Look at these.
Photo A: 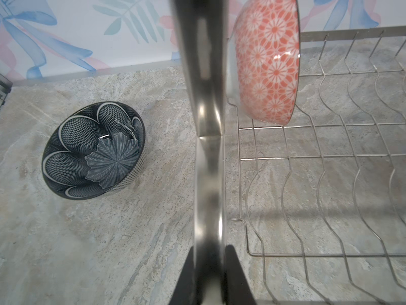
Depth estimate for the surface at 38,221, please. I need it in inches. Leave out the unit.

9.2

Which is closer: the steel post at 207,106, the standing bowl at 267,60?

steel post

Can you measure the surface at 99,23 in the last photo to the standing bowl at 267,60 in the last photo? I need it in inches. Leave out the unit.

12.8

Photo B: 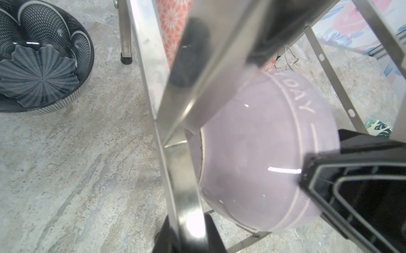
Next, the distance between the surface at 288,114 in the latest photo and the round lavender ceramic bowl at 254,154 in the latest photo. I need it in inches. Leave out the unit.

1.1

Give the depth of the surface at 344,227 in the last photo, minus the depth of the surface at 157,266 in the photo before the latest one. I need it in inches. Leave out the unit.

-4.1

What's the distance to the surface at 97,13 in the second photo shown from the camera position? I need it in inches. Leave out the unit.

9.6

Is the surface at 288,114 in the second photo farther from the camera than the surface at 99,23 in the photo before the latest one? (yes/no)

No.

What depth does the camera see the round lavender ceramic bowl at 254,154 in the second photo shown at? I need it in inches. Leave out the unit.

3.4

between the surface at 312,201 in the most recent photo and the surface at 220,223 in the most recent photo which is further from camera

surface at 220,223 in the most recent photo

